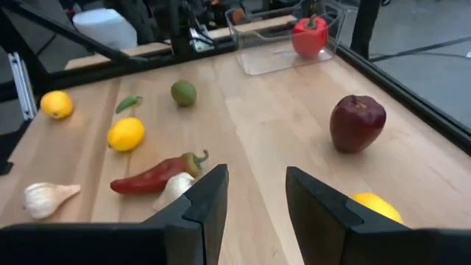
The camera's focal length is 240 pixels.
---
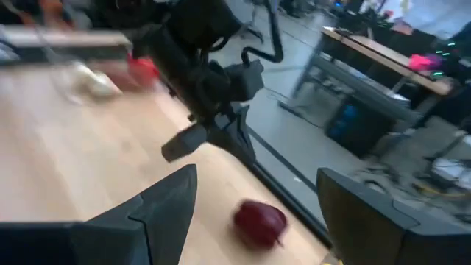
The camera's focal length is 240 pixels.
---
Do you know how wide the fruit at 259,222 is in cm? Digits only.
7.6
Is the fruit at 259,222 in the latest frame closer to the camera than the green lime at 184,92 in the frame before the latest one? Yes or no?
yes
